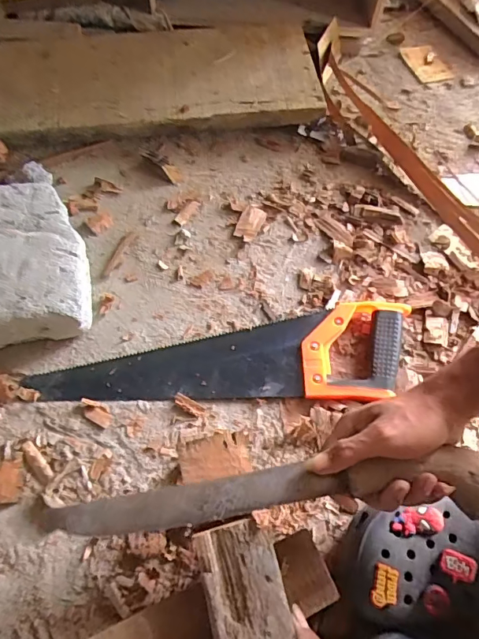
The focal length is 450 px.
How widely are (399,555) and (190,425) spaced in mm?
229

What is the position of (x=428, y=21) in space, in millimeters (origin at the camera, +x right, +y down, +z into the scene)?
(347, -547, 827)

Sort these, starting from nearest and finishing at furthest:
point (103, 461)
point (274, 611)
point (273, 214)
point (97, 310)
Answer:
point (274, 611) < point (103, 461) < point (97, 310) < point (273, 214)

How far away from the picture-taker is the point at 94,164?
644 mm

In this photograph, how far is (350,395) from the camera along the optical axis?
48.7 centimetres

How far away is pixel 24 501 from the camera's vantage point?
1.434ft

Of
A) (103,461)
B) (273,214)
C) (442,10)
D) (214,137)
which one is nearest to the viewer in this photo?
(103,461)

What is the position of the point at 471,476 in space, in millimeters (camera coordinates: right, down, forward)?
(184, 124, 358)

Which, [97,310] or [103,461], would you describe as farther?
[97,310]

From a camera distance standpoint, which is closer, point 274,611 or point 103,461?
point 274,611

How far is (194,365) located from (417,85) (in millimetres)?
642

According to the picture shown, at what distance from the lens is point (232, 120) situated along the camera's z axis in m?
0.660

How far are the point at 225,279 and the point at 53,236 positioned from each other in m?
0.207

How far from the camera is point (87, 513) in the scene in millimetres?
357

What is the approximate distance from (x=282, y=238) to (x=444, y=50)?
53.5cm

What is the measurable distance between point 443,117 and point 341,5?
312 mm

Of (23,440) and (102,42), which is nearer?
(23,440)

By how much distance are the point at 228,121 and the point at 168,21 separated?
0.255m

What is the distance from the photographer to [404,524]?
1.309ft

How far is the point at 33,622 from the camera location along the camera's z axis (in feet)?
1.287

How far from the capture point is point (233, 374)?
1.655 ft

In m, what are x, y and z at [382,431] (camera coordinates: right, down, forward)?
(0.111, 0.087, 0.350)

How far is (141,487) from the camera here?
1.466 ft
